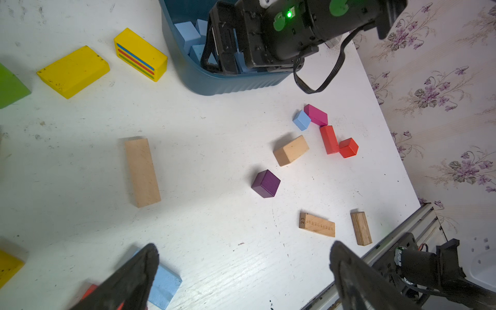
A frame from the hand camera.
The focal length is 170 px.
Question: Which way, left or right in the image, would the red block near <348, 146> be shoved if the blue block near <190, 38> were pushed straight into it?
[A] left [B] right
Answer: [B]

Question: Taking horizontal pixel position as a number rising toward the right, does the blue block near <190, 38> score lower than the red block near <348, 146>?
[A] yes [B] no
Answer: [A]

